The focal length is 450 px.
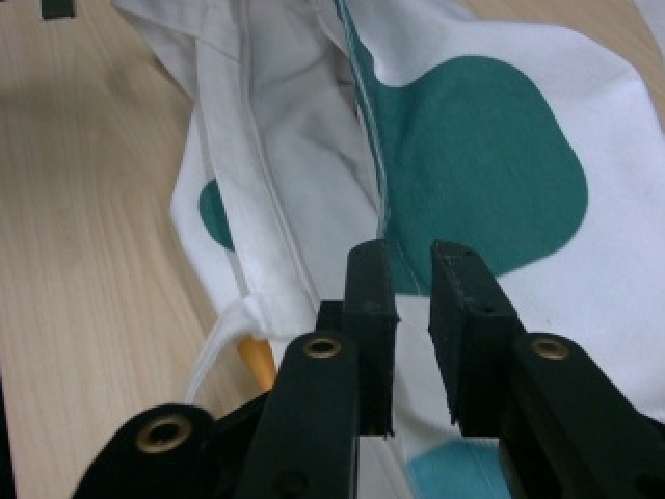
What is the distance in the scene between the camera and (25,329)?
22.2 cm

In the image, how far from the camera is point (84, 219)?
0.832ft

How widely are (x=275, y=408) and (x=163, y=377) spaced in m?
0.17

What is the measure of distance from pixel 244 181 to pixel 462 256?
16.3cm

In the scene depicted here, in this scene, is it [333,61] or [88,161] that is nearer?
[88,161]

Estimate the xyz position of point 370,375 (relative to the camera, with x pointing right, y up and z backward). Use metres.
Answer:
(0.007, -0.022, -0.078)

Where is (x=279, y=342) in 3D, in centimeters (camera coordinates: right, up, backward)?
(-2.2, -3.9, -19.4)

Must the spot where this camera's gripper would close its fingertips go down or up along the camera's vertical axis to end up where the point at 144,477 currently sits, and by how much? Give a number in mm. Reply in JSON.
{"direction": "down", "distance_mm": 20}

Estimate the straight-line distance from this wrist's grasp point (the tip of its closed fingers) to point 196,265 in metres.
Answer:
0.14

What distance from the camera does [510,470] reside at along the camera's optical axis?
71mm

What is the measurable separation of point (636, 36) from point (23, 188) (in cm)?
46.5

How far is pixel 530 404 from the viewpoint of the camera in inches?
2.45

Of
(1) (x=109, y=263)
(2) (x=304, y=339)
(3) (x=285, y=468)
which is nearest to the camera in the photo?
(3) (x=285, y=468)

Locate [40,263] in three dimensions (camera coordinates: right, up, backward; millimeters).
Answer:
(-147, -7, -240)

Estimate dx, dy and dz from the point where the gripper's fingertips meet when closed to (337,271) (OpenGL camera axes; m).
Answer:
(-0.016, -0.004, -0.113)

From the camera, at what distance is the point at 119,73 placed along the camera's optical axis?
0.32 meters

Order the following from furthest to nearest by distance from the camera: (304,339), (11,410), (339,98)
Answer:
(339,98) > (11,410) > (304,339)

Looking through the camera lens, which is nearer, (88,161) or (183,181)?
(183,181)

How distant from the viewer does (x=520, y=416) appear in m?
0.07

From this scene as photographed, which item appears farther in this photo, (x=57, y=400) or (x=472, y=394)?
(x=57, y=400)

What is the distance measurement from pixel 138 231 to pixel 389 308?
0.676ft

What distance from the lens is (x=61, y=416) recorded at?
202 millimetres

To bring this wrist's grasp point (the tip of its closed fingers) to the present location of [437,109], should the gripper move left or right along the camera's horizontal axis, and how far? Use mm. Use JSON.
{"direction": "right", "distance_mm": 30}

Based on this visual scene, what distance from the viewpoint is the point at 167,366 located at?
0.699 feet

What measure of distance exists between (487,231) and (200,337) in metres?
0.14

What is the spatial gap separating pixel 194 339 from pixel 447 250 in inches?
6.08

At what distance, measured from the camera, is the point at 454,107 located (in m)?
0.21
